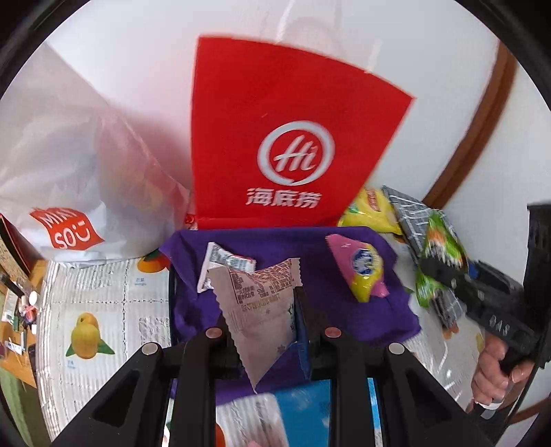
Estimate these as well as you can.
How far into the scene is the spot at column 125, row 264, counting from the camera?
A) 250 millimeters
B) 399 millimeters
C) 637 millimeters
A
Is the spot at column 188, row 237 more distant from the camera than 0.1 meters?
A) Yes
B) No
A
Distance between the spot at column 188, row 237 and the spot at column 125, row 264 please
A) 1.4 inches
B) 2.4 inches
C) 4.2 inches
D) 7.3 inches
C
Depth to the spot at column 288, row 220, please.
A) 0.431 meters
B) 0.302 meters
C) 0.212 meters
B
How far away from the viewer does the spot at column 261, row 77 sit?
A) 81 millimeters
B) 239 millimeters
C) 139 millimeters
C
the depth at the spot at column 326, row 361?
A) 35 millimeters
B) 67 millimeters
B
